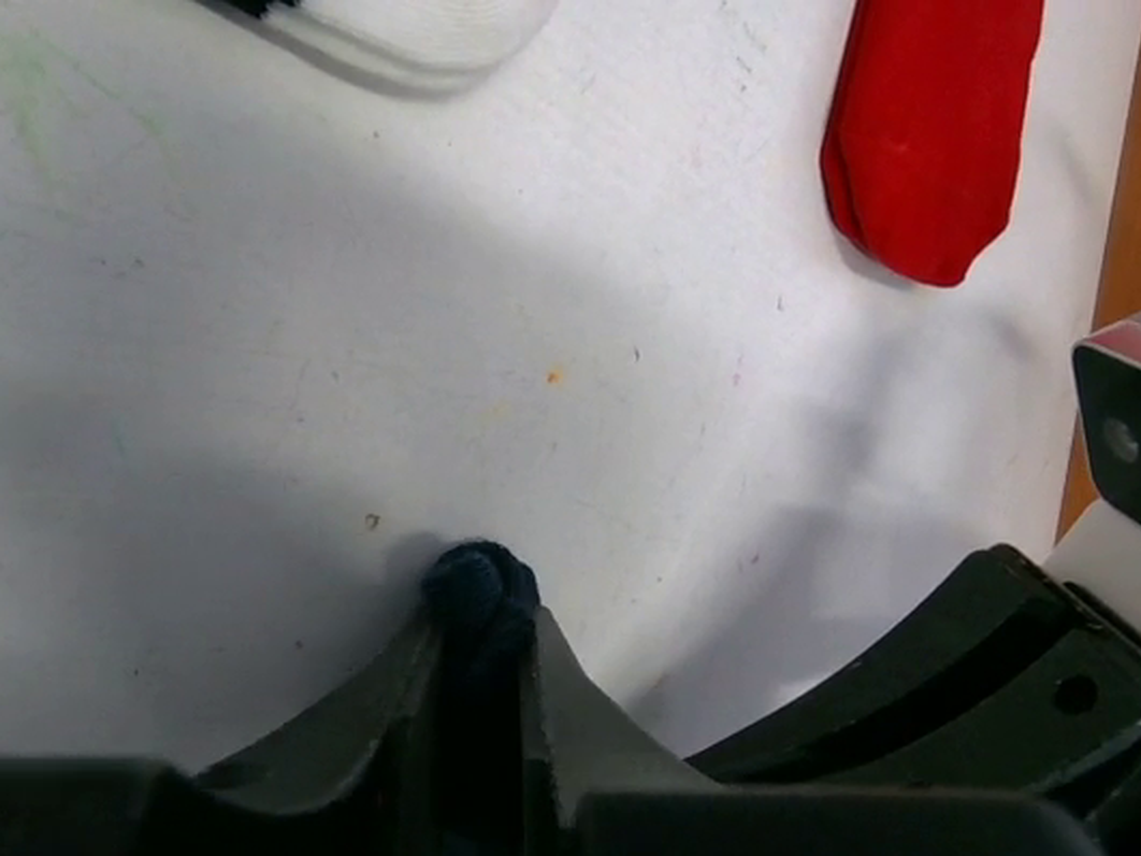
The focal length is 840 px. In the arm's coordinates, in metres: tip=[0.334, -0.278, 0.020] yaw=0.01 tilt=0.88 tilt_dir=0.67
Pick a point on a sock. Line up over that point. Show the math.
Sock: at (927, 108)
Where the gripper would land: (487, 621)
Gap right in the picture ~ 0.129 m
Gap up in the picture ~ 0.090 m
Picture right, in the arm's axes = (cos(yaw), sin(yaw)) = (cos(0.01), sin(0.01)) = (1.000, 0.010)
Picture up, in the arm's axes = (-sin(yaw), cos(yaw)) = (-0.010, 1.000)
Move = gap right * picture right + gap up * picture up = 0.129 * (1.000, 0.010) + 0.090 * (-0.010, 1.000) = (0.128, 0.091) m
Target = tip + move = (0.334, -0.278) + (0.128, 0.091) = (0.462, -0.187) m
Distance to move = sqrt(0.128**2 + 0.091**2) = 0.157 m
Lined up before moving (within 0.02 m)? 0.157 >= 0.02, so no
